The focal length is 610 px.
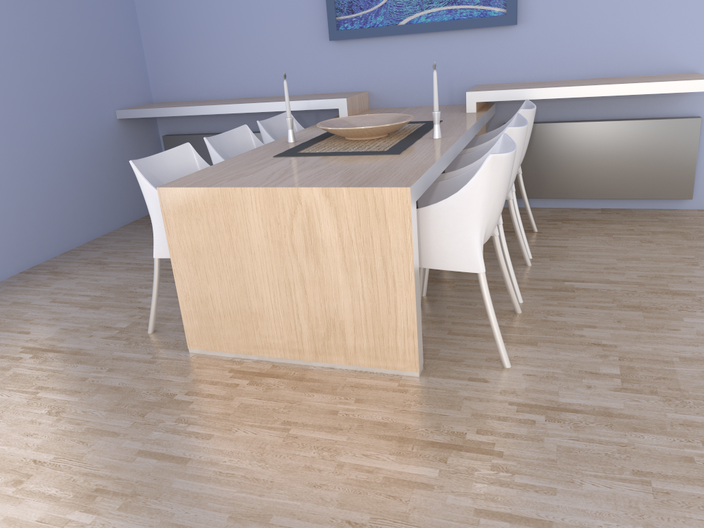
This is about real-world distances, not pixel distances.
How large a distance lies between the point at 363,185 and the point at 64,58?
2.98 m

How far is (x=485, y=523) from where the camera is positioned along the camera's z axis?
1.56 meters

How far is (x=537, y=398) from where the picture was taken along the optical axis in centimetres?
207

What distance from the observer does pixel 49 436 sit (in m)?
2.09

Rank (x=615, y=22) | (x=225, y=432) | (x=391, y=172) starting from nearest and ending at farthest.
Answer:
(x=225, y=432) → (x=391, y=172) → (x=615, y=22)

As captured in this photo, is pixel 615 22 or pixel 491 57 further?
pixel 491 57

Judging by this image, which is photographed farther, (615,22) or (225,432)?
(615,22)

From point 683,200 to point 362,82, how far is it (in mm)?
2263

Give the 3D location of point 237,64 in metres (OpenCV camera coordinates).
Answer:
(-0.86, -1.49, 4.57)

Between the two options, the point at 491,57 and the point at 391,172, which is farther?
the point at 491,57

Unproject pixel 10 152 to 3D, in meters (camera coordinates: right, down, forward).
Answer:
(-2.07, -0.67, 3.69)

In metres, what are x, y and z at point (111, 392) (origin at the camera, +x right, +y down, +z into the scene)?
(-0.92, 0.49, 2.33)

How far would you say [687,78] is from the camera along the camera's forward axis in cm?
338

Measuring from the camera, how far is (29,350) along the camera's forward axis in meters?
2.74

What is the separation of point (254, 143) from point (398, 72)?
4.32 feet

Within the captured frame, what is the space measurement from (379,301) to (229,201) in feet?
2.18

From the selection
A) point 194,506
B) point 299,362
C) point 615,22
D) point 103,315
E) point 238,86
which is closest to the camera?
point 194,506

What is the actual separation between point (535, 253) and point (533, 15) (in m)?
1.56

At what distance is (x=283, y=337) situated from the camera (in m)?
2.40

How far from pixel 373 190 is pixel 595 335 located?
1117 millimetres

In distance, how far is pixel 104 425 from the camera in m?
2.13

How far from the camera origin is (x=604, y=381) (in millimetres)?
2130

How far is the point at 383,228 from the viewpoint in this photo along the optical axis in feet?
6.87
